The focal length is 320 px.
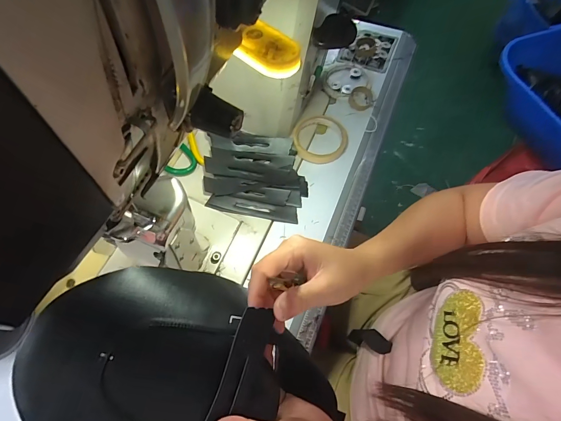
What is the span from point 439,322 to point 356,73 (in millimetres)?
489

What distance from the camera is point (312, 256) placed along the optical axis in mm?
265

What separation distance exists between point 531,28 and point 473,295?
1591mm

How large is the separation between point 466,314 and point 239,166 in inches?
14.04

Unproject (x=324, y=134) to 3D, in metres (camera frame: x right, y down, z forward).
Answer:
(0.077, -0.133, 0.562)

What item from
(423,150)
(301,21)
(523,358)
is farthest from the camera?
(423,150)

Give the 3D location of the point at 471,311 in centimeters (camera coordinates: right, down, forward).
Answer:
(15.5, 8.2, 26.2)

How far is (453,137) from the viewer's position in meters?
1.476

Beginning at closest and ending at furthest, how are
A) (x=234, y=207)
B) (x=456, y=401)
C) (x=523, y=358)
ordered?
1. (x=523, y=358)
2. (x=456, y=401)
3. (x=234, y=207)

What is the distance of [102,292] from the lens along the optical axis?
0.749 feet

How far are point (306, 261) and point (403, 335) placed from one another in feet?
0.716

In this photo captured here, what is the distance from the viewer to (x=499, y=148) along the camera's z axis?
1467 millimetres

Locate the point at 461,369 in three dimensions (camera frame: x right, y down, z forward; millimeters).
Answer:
(140, 123, 251)

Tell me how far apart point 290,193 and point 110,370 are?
338 mm

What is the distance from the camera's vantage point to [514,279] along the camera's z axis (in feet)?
0.817

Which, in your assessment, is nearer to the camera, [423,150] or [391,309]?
[391,309]

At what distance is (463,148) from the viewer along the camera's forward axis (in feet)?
4.912

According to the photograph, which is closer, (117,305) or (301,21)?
(117,305)

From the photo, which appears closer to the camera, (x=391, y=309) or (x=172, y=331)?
(x=172, y=331)

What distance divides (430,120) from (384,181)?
34.2 cm

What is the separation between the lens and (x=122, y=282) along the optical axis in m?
0.240

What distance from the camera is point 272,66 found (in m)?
0.220

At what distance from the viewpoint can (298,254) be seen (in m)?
0.264
